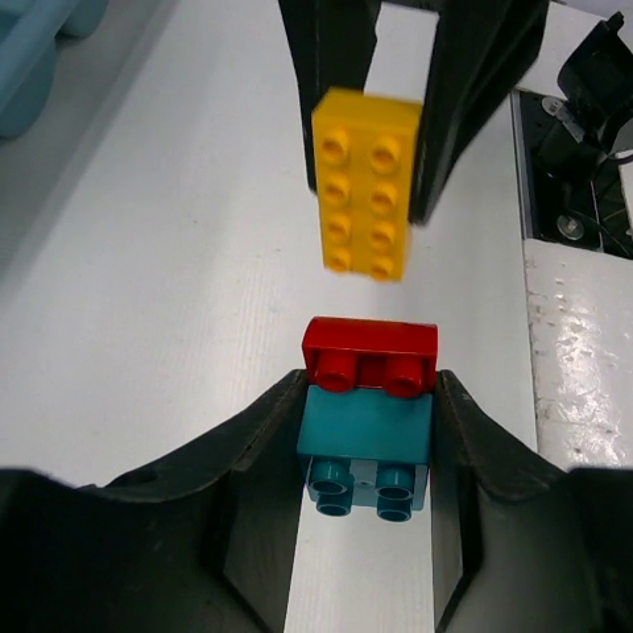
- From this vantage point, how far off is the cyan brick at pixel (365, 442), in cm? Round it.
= 12
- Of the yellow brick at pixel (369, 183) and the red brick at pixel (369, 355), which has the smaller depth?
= red brick
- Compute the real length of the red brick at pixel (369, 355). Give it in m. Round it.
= 0.03
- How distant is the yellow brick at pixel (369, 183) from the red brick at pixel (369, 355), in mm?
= 70
